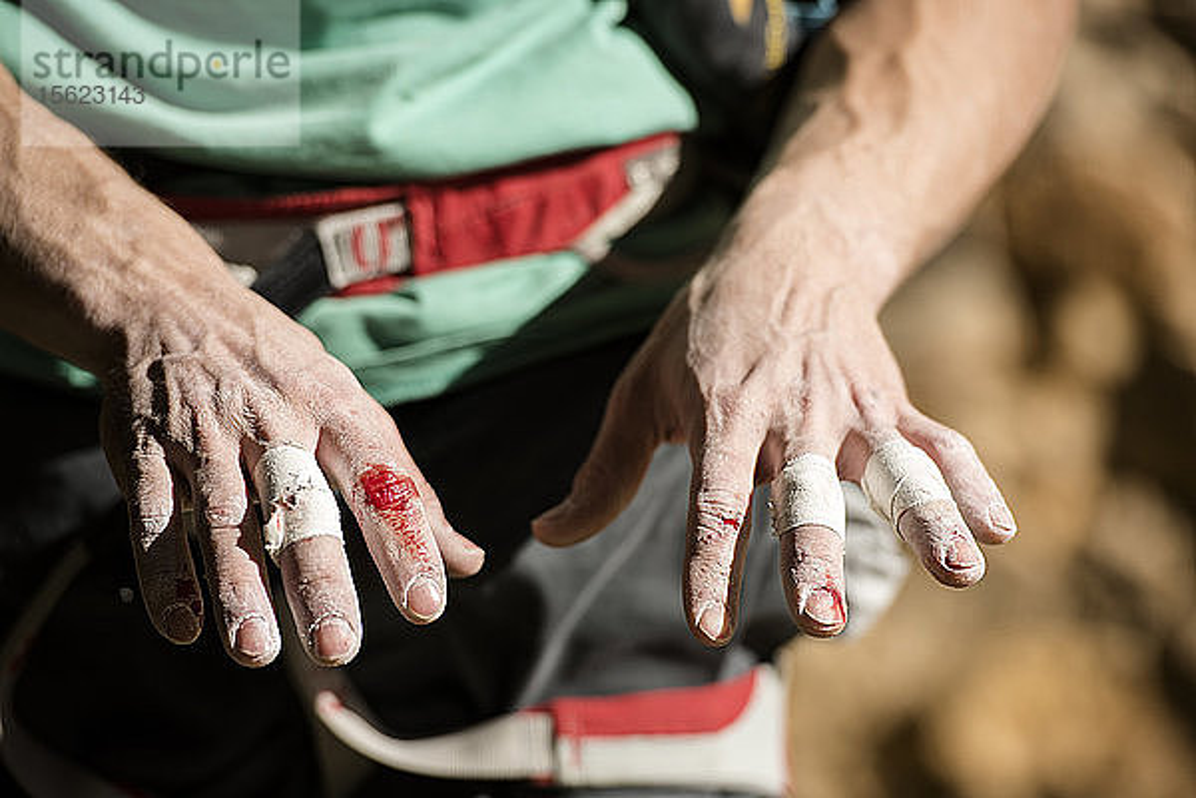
Question: Can you see whether the white athletic tape @ <294, 499> or the spot at pixel <545, 336> is farther from the camera?
Answer: the spot at pixel <545, 336>

Question: What depth would a depth sensor at the camera report for the spot at pixel <798, 192>?
Answer: approx. 75.8 cm

Question: Could you estimate how much farther the spot at pixel <897, 32> is from the camera than the spot at pixel <14, 222>?
Answer: approx. 15.1 cm

Question: Could you work out the distance between the spot at pixel <798, 192> and the white athletic tape @ <294, 499>?
Answer: approx. 23.9 cm

Question: Tell me the distance between the spot at pixel <14, 222> and the spot at pixel <545, 336>.
Answer: approx. 22.2 cm

